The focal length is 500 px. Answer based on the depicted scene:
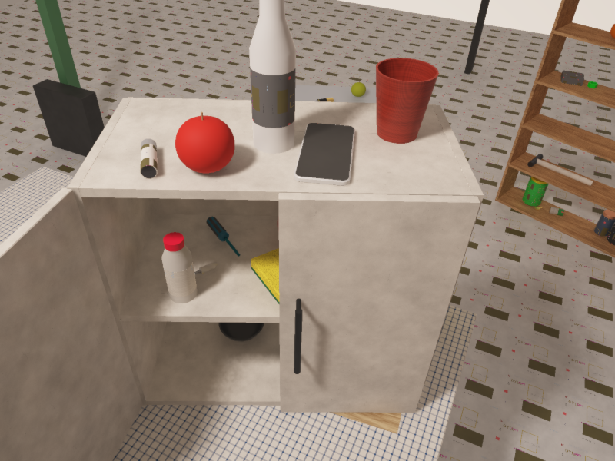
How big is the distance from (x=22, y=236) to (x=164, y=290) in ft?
0.98

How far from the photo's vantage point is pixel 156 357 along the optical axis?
1010 mm

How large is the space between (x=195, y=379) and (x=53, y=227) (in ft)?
1.59

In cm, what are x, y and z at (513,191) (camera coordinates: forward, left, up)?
(258.7, -106.5, 20.0)

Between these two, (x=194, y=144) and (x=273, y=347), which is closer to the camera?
(x=194, y=144)

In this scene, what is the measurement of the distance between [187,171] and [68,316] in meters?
0.25

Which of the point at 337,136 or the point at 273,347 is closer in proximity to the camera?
the point at 337,136

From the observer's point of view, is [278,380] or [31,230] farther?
[278,380]

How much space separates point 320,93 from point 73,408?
1.75 meters

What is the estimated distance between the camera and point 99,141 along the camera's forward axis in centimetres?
71.9

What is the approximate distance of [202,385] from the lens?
97.0cm

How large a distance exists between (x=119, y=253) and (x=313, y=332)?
12.92 inches

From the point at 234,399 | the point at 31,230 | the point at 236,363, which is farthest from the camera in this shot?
the point at 236,363

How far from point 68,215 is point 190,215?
36.1 cm

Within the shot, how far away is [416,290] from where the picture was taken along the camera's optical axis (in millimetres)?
737

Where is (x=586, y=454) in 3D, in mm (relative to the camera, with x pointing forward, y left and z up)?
(1529, -850, -684)

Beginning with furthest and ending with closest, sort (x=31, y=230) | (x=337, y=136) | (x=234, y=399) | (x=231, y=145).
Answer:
1. (x=234, y=399)
2. (x=337, y=136)
3. (x=231, y=145)
4. (x=31, y=230)

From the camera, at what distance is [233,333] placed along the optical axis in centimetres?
106.3

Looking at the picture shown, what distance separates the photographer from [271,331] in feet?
3.53

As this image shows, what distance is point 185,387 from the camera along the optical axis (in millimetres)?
965

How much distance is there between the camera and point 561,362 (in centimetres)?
178.9

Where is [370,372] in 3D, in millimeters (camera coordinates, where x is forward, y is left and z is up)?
(866, -110, -245)

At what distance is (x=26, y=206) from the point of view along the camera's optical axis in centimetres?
140.8
